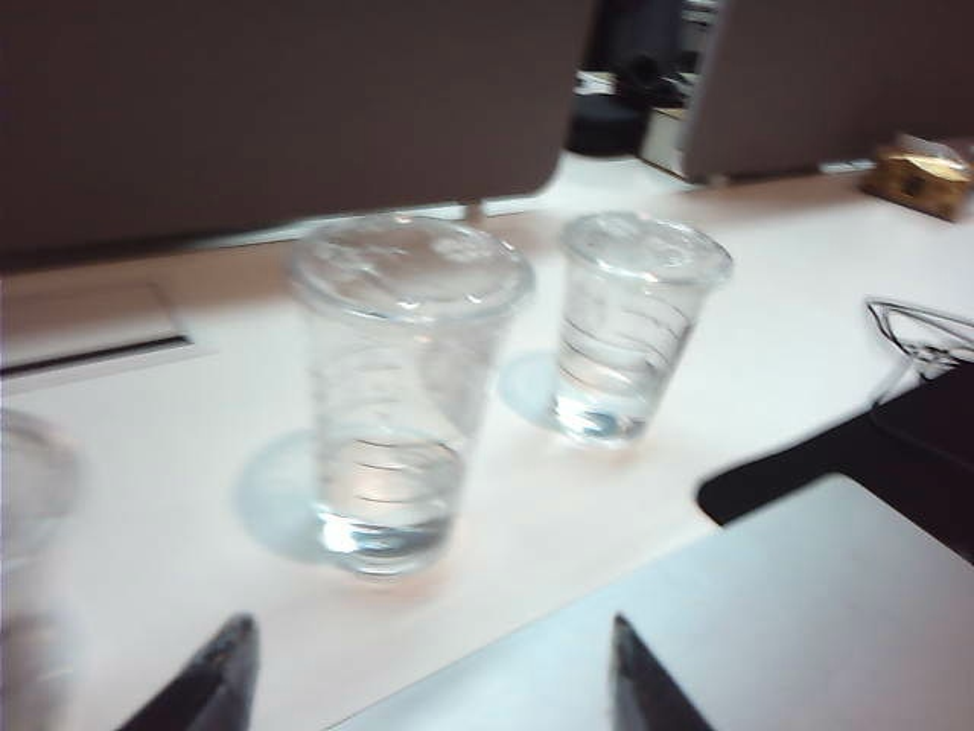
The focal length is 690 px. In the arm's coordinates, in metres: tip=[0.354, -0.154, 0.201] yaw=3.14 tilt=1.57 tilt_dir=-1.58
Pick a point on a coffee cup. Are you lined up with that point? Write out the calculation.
Coffee cup: at (404, 395)
Where the gripper would land if lowered vertically: below the picture
Error right in the picture ≈ -0.022 m
Error up in the picture ≈ 0.157 m
Picture right, in the arm's axes = (cos(yaw), sin(yaw)) = (cos(3.14), sin(3.14)) = (-1.000, 0.002)
Picture up, in the arm's axes = (-sin(yaw), cos(yaw)) = (-0.002, -1.000)
Move = error right * picture right + error up * picture up = -0.022 * (-1.000, 0.002) + 0.157 * (-0.002, -1.000) = (0.022, -0.157) m
Goal = tip + move = (0.354, -0.154) + (0.022, -0.157) = (0.376, -0.311) m
Length of the move = sqrt(0.022^2 + (-0.157)^2) = 0.159 m
Lined up (within 0.02 m)? 0.159 >= 0.02, so no
